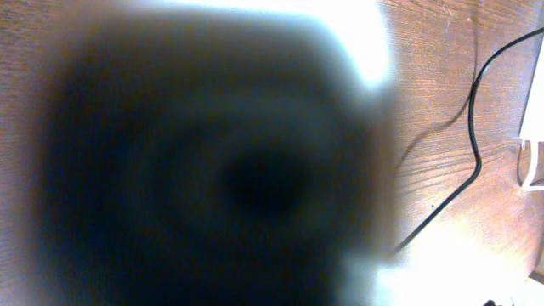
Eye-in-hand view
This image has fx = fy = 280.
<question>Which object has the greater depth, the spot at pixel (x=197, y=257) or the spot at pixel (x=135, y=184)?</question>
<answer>The more distant is the spot at pixel (x=197, y=257).</answer>
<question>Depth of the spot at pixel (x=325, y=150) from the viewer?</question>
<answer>7.9 inches, roughly.</answer>
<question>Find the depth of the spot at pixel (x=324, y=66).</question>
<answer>It's about 7.2 inches away.</answer>
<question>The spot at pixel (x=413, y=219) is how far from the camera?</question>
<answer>11.7 inches or so.</answer>
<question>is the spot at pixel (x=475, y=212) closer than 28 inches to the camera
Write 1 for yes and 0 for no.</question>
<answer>1</answer>
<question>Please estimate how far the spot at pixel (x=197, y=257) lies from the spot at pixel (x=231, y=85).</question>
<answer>They're about 4.0 inches apart.</answer>
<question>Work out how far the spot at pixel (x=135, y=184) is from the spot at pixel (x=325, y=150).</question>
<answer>I get 5.0 inches.</answer>
